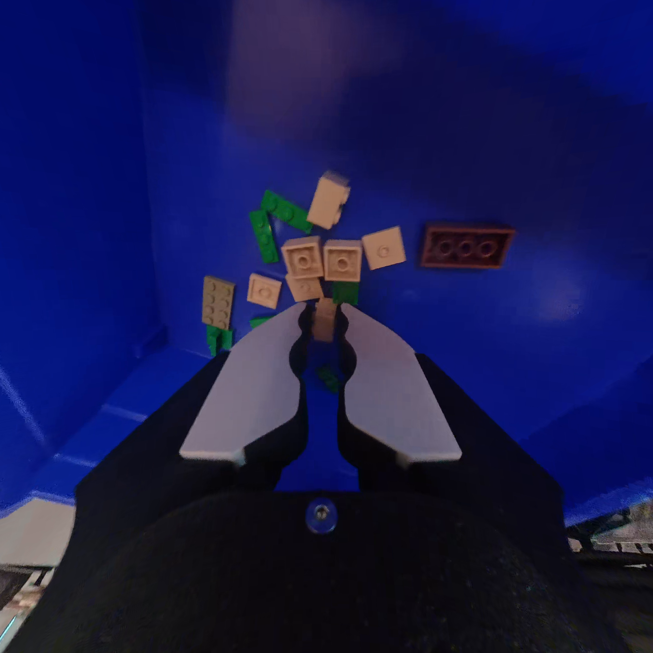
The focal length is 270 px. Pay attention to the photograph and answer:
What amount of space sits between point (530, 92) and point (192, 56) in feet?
0.376

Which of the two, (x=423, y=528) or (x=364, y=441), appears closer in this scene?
(x=423, y=528)

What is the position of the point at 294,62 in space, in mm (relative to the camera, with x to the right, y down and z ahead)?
(-11, -89, 93)

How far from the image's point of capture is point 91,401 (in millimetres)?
140

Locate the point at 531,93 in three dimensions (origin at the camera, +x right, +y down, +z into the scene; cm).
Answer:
(6.7, -7.6, 9.0)

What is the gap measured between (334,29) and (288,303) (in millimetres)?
108

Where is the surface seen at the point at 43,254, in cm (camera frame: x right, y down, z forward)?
(-9.5, -2.4, 9.2)

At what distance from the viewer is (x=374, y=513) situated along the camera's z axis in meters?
0.050

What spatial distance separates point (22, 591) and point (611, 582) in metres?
5.162

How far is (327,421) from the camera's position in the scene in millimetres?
182

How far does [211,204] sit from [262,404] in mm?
98

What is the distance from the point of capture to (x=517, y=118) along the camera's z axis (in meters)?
0.094

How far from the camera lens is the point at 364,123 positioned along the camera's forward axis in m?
0.101

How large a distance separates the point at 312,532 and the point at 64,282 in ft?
0.403

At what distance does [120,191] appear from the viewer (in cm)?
11.2

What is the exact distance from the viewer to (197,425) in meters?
0.068

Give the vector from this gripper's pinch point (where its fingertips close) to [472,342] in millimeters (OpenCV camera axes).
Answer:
(83, 18, 10)

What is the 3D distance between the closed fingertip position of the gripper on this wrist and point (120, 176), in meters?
0.101

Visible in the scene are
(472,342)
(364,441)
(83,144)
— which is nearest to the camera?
(364,441)

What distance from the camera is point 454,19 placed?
8.2 cm

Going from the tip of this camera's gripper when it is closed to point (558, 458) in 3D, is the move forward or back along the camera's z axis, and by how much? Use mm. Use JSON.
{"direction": "forward", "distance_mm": 29}

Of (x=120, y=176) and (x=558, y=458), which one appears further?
(x=558, y=458)

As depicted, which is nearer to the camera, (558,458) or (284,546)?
(284,546)

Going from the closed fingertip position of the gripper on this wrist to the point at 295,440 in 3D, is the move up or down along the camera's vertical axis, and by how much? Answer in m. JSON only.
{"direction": "down", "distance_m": 0.039}

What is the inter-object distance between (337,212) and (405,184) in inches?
1.20

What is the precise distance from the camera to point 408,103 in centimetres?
9.6

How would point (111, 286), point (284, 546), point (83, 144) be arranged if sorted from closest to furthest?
point (284, 546) → point (83, 144) → point (111, 286)
